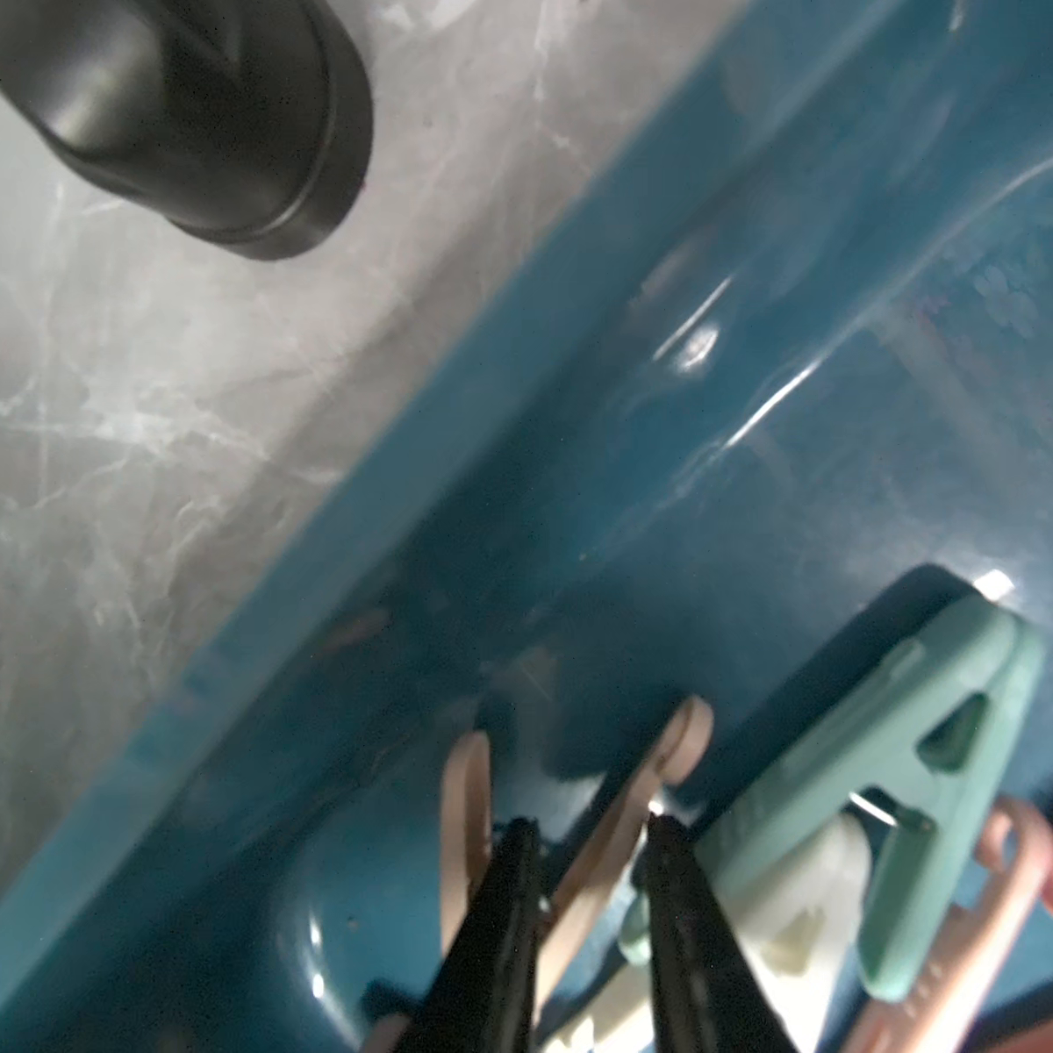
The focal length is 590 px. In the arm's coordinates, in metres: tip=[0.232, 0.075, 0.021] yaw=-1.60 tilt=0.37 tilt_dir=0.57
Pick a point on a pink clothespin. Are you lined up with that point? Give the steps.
Pink clothespin: pixel (903, 1018)
Going straight down, the gripper lands at: (586, 830)
Gap right in the picture ≈ 0.051 m
Gap up in the picture ≈ -0.022 m
Picture right, in the arm's axes = (cos(yaw), sin(yaw)) = (cos(-1.60), sin(-1.60)) = (-0.029, -1.000)
Picture up, in the arm's axes = (-sin(yaw), cos(yaw)) = (1.000, -0.029)
Move = gap right × picture right + gap up × picture up = 0.051 × (-0.029, -1.000) + (-0.022) × (1.000, -0.029) = (-0.023, -0.050) m
Target = tip + move = (0.232, 0.075) + (-0.023, -0.050) = (0.209, 0.025) m
Distance to move = √((-0.023)² + (-0.050)²) = 0.055 m
Lined up (within 0.02 m)? 0.055 ≥ 0.02, so no
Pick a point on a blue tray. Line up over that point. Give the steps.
Blue tray: pixel (956, 309)
Going straight down, the gripper lands at: (586, 830)
Gap right in the picture ≈ 0.051 m
Gap up in the picture ≈ 0.079 m
Picture right, in the arm's axes = (cos(yaw), sin(yaw)) = (cos(-1.60), sin(-1.60)) = (-0.029, -1.000)
Picture up, in the arm's axes = (-sin(yaw), cos(yaw)) = (1.000, -0.029)
Move = gap right × picture right + gap up × picture up = 0.051 × (-0.029, -1.000) + 0.079 × (1.000, -0.029) = (0.078, -0.053) m
Target = tip + move = (0.232, 0.075) + (0.078, -0.053) = (0.310, 0.022) m
Distance to move = √(0.078² + (-0.053)²) = 0.094 m
Lined up before the move (within 0.02 m)? 0.094 ≥ 0.02, so no
